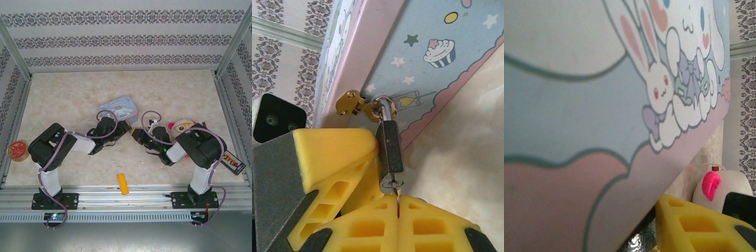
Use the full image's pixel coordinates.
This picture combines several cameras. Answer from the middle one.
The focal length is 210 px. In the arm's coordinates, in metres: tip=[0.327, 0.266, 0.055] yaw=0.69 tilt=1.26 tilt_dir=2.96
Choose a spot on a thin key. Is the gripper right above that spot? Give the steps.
Thin key: pixel (396, 188)
Going straight down, the gripper lands at: (469, 205)
Error right in the image ≈ -0.006 m
Error up in the image ≈ 0.009 m
Image right, in the arm's axes = (cos(yaw), sin(yaw)) = (cos(0.69), sin(0.69)) = (0.771, 0.637)
Image up, in the arm's axes = (-sin(yaw), cos(yaw)) = (-0.637, 0.771)
Move = error right * image right + error up * image up = -0.006 * (0.771, 0.637) + 0.009 * (-0.637, 0.771) = (-0.010, 0.003) m
Target = tip + move = (0.327, 0.266) + (-0.010, 0.003) = (0.317, 0.269) m
Length of the move = sqrt((-0.010)^2 + 0.003^2) = 0.010 m
Lined up (within 0.02 m)? 0.010 < 0.02, so yes
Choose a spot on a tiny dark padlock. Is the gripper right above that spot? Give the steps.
Tiny dark padlock: pixel (389, 152)
Going straight down, the gripper lands at: (469, 205)
Error right in the image ≈ 0.004 m
Error up in the image ≈ 0.024 m
Image right, in the arm's axes = (cos(yaw), sin(yaw)) = (cos(0.69), sin(0.69)) = (0.771, 0.637)
Image up, in the arm's axes = (-sin(yaw), cos(yaw)) = (-0.637, 0.771)
Move = error right * image right + error up * image up = 0.004 * (0.771, 0.637) + 0.024 * (-0.637, 0.771) = (-0.012, 0.021) m
Target = tip + move = (0.327, 0.266) + (-0.012, 0.021) = (0.315, 0.287) m
Length of the move = sqrt((-0.012)^2 + 0.021^2) = 0.024 m
Lined up (within 0.02 m)? 0.024 >= 0.02, so no
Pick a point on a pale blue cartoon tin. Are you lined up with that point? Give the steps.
Pale blue cartoon tin: pixel (438, 52)
Going straight down, the gripper lands at: (469, 205)
Error right in the image ≈ 0.023 m (measured in the arm's xy plane; from this camera angle, the point appears left of the landing spot)
Error up in the image ≈ 0.075 m
Image right, in the arm's axes = (cos(yaw), sin(yaw)) = (cos(0.69), sin(0.69)) = (0.771, 0.637)
Image up, in the arm's axes = (-sin(yaw), cos(yaw)) = (-0.637, 0.771)
Move = error right * image right + error up * image up = 0.023 * (0.771, 0.637) + 0.075 * (-0.637, 0.771) = (-0.030, 0.072) m
Target = tip + move = (0.327, 0.266) + (-0.030, 0.072) = (0.297, 0.338) m
Length of the move = sqrt((-0.030)^2 + 0.072^2) = 0.078 m
Lined up (within 0.02 m)? 0.078 >= 0.02, so no
